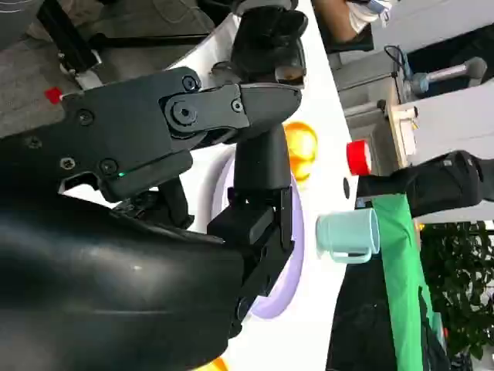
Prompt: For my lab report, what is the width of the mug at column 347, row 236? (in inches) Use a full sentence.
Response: The width across the mug at column 347, row 236 works out to 4.2 in.

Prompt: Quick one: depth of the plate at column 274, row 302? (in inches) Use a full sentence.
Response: The plate at column 274, row 302 sits 13.4 in from the camera.

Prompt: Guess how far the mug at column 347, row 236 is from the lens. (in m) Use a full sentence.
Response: From the lens, the mug at column 347, row 236 is about 0.508 m away.

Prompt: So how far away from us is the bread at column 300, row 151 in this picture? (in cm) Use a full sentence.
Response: Looking through the camera, the bread at column 300, row 151 is about 43.3 cm away.

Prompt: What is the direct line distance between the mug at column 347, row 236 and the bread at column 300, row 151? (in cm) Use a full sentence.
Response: The Euclidean distance from the mug at column 347, row 236 to the bread at column 300, row 151 measures 17.9 cm.

